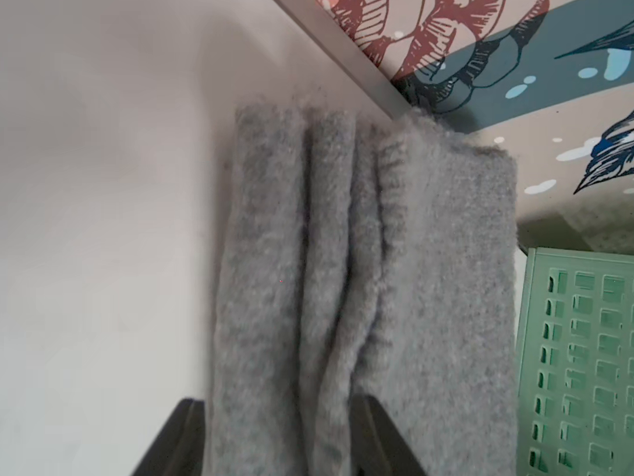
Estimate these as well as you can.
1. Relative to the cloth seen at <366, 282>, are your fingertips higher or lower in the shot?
The fingertips are lower in the shot.
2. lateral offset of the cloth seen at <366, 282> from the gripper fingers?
3.4 centimeters to the right or so.
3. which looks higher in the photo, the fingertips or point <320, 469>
In the photo, the fingertips appear higher than point <320, 469>.
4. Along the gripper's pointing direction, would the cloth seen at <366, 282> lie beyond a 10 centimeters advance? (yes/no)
no
